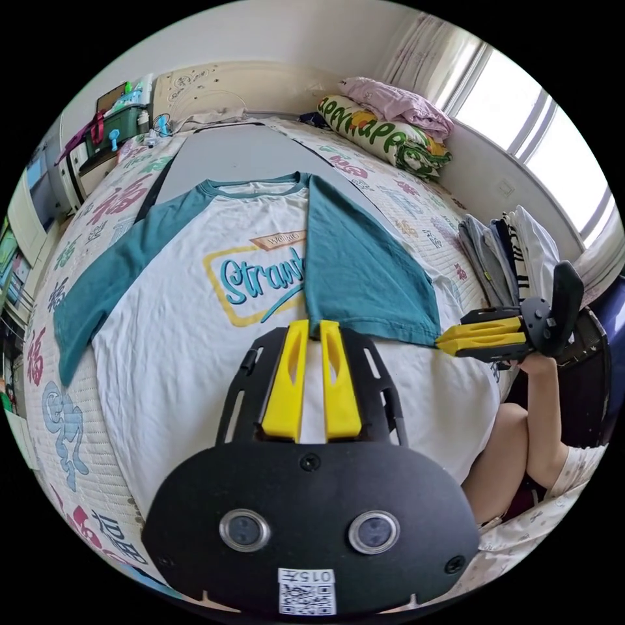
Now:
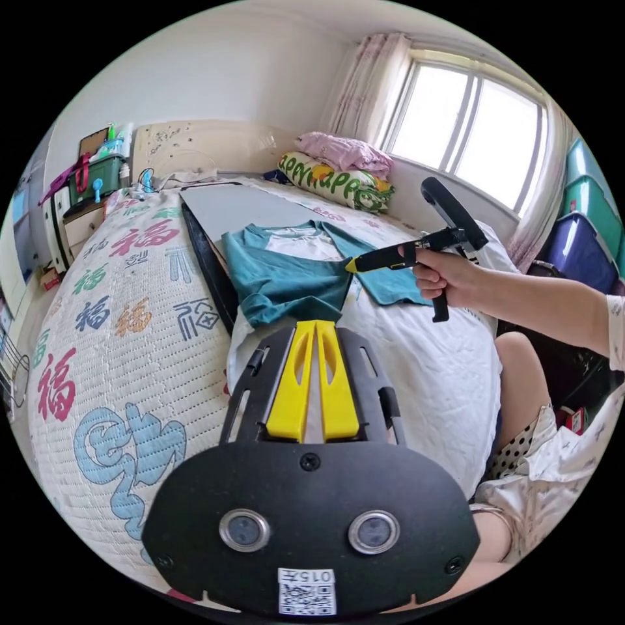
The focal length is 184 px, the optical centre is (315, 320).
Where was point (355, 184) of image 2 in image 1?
[399, 138]
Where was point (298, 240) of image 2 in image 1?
[250, 202]
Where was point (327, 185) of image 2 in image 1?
[366, 134]
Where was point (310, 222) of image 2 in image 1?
[295, 174]
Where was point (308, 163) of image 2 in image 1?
[349, 108]
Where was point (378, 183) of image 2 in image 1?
[431, 145]
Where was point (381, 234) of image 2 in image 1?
[412, 204]
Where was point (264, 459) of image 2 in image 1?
on the gripper
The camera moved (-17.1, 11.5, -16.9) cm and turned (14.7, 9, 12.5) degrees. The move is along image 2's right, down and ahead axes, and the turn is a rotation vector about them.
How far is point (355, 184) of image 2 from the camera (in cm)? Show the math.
In image 1: (399, 138)
Lens distortion: too large to triangulate
Estimated depth ≈ 125.6 cm
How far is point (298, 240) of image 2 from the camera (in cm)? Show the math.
In image 1: (250, 202)
Lens distortion: too large to triangulate
Estimated depth ≈ 51.1 cm
